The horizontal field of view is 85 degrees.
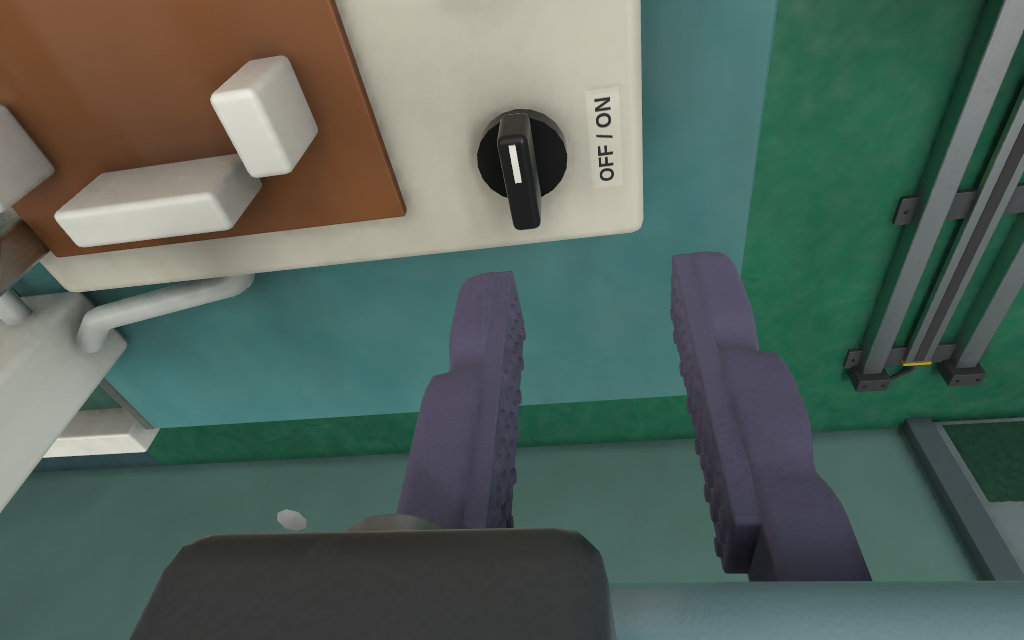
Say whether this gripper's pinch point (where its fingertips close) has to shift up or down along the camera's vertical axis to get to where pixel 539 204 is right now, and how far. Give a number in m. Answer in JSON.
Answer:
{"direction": "up", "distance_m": 0.028}

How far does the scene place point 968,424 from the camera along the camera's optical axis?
1463 millimetres

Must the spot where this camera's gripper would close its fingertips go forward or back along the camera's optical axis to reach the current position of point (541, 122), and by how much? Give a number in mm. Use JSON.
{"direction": "forward", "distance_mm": 34}

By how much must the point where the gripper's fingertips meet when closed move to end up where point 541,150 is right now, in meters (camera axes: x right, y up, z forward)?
(0.006, 0.043, 0.040)

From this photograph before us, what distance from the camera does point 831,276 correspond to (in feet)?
3.891

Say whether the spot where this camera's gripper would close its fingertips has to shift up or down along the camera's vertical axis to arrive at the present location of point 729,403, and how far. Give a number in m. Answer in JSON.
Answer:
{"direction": "down", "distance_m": 0.017}

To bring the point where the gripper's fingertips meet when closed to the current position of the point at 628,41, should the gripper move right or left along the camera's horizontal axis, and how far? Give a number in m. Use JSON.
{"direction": "right", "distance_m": 0.028}

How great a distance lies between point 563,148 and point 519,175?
0.064ft

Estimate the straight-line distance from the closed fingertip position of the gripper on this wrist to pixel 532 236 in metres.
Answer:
0.071

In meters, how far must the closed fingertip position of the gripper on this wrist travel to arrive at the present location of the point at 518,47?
0.072

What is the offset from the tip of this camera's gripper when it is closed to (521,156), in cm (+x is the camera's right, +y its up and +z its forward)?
(0.0, 3.7, 2.5)

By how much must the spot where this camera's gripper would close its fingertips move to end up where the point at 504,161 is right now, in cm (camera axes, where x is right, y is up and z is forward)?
(-0.4, 3.7, 2.7)

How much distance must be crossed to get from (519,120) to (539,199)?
2.3cm

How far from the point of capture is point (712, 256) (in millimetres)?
105

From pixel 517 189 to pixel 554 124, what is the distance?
23 mm

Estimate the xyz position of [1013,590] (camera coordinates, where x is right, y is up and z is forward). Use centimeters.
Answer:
(4.4, -2.4, 4.9)

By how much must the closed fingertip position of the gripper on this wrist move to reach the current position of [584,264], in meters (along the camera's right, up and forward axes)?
(0.032, 0.021, 0.143)

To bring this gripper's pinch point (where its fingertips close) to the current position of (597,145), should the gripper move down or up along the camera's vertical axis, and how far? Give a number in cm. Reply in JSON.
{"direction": "up", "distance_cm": 4.6}

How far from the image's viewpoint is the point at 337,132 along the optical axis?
0.526 ft

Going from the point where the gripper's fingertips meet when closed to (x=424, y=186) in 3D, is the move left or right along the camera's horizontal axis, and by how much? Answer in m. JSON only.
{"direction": "left", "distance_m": 0.030}
